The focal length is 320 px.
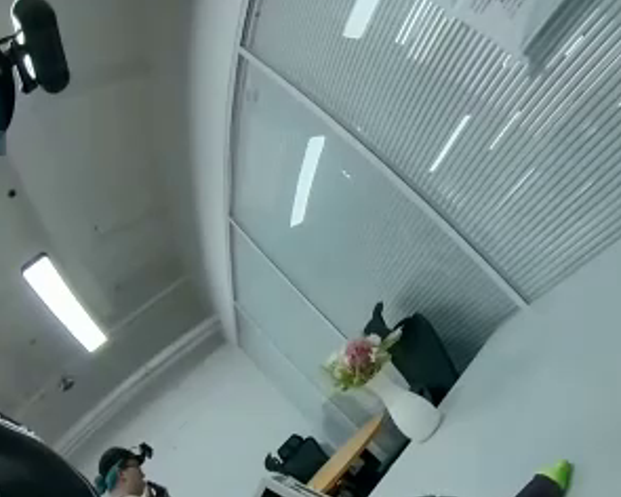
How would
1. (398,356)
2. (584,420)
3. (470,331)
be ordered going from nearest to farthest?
(584,420) → (470,331) → (398,356)

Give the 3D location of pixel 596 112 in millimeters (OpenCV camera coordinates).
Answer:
(644, -399, 589)

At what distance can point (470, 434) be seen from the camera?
1.516 feet

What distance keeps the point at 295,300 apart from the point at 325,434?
91.25 inches

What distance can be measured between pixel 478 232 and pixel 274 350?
270.8cm

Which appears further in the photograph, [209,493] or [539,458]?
[209,493]

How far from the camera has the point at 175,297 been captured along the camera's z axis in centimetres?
427.2

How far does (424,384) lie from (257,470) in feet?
10.369

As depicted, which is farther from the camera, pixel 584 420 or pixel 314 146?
pixel 314 146

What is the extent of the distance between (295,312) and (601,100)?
7.241 feet

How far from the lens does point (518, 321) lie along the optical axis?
0.842 m

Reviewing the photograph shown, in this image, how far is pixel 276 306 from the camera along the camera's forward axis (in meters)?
2.674

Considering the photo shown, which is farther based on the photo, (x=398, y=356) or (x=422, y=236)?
(x=398, y=356)

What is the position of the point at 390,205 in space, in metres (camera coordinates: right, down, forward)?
(0.304, -0.178, 1.280)

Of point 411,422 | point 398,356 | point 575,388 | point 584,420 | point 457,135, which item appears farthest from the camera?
point 398,356

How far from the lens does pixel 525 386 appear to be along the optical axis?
42.8cm

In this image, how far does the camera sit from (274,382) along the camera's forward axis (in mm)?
4001

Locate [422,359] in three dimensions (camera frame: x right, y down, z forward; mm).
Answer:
(447, 454, 1225)

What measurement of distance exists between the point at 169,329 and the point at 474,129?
4.551m

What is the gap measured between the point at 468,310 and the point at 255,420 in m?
3.510

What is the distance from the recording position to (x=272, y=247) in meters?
2.255

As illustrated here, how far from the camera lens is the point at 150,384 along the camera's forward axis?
13.470 ft

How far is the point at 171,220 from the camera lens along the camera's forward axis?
3.852 m
